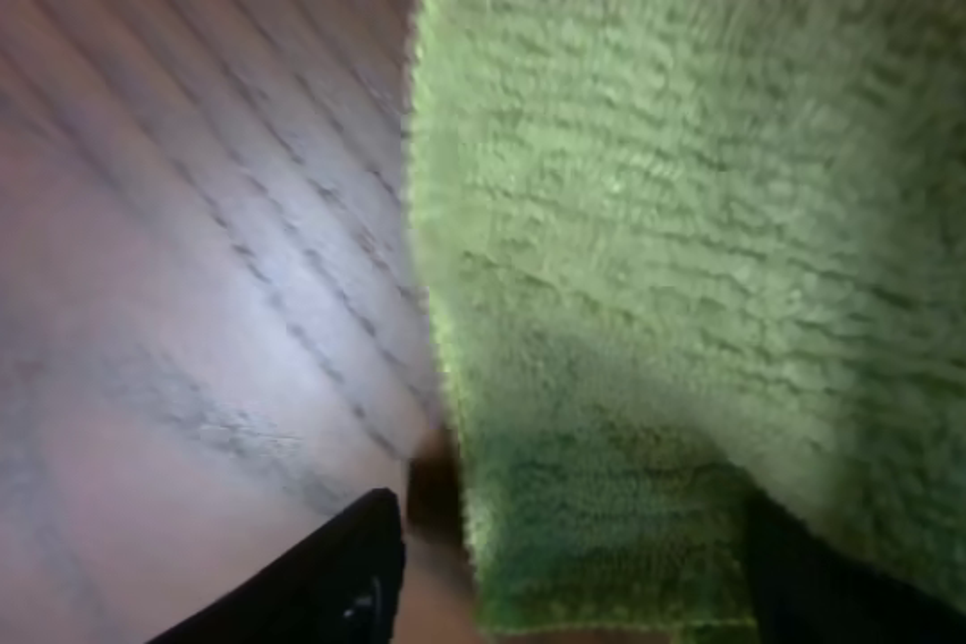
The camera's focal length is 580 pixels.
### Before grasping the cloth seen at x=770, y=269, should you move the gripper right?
yes

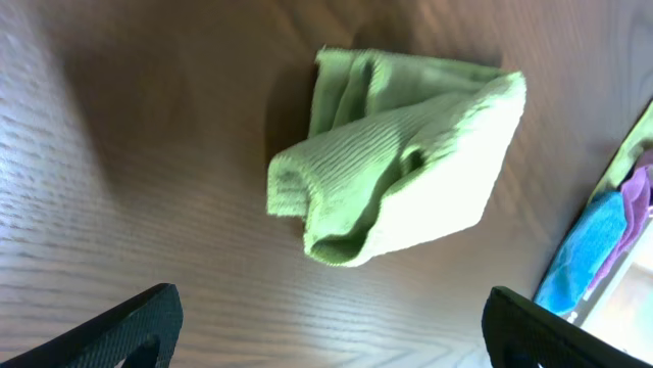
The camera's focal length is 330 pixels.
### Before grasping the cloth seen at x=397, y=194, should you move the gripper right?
yes

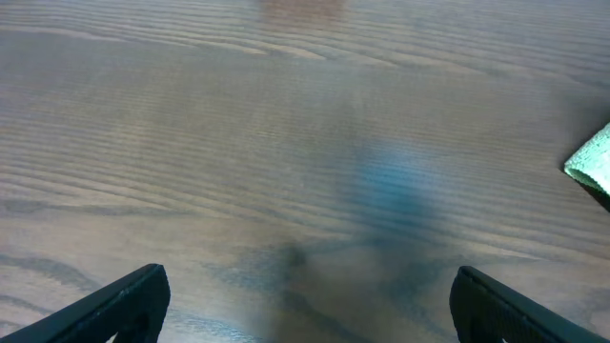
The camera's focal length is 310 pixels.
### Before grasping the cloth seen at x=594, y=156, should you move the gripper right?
yes

